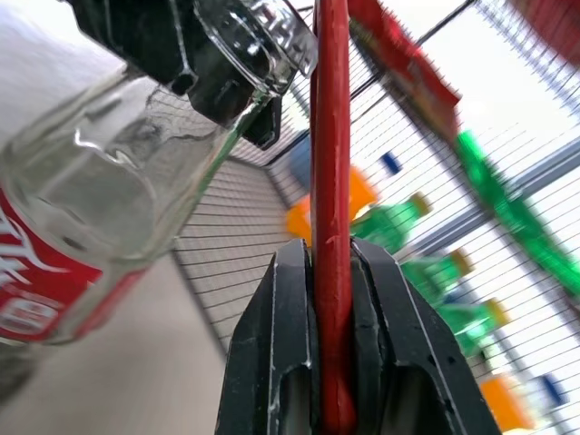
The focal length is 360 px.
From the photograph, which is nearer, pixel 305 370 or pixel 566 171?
pixel 305 370

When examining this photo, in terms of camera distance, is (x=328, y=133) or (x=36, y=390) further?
(x=36, y=390)

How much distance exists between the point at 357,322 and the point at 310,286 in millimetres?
13

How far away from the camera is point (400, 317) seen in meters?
0.063

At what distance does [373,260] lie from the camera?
0.255ft

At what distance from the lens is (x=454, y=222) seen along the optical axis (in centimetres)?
77.5

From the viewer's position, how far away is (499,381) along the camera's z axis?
15.11 inches

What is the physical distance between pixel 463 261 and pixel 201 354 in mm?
310

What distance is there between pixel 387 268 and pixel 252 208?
14.17 inches

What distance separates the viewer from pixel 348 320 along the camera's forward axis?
0.211 feet

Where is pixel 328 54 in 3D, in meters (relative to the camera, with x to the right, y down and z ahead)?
(0.007, -0.029, 0.064)

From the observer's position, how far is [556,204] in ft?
2.284

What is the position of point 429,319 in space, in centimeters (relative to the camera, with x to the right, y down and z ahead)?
(2.5, 1.8, 6.4)

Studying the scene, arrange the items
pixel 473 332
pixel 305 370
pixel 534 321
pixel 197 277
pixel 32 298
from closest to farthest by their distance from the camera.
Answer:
1. pixel 305 370
2. pixel 32 298
3. pixel 197 277
4. pixel 473 332
5. pixel 534 321

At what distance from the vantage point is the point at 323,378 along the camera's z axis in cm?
6.2

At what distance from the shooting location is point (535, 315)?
69.0cm

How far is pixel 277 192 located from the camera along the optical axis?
1.708 feet

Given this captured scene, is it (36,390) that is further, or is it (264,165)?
(264,165)

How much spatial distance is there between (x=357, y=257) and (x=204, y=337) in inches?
7.84

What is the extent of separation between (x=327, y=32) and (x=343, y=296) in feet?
0.156

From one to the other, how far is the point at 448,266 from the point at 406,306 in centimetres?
38.1

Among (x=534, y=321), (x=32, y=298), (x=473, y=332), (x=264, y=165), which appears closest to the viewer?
(x=32, y=298)

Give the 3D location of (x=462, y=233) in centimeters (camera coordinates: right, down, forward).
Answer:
(36.6, 3.5, 76.5)
